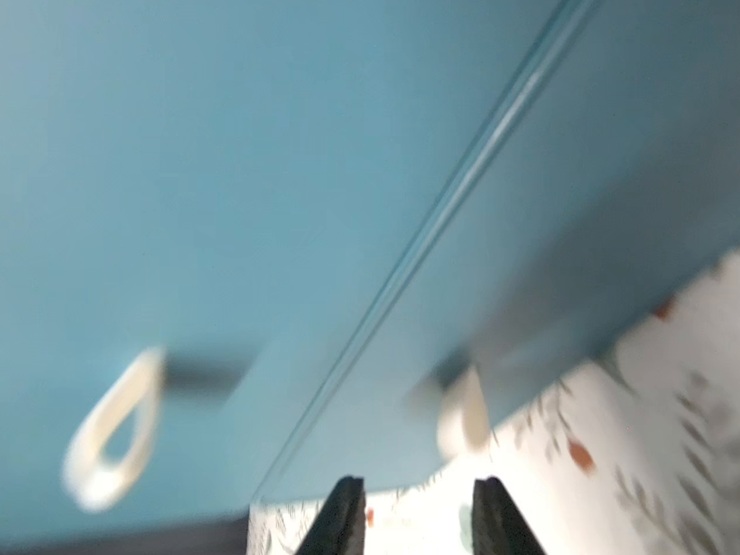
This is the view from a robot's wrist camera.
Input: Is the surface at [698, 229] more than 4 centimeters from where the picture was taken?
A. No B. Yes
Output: B. Yes
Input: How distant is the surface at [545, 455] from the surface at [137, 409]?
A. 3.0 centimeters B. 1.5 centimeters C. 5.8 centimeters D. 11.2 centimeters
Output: D. 11.2 centimeters
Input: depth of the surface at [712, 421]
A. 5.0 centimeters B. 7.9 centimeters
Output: B. 7.9 centimeters
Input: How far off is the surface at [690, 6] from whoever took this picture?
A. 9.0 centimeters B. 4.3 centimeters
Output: B. 4.3 centimeters
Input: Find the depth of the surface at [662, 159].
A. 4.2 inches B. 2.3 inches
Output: B. 2.3 inches
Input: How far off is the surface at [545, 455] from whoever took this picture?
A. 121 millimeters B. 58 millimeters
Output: A. 121 millimeters
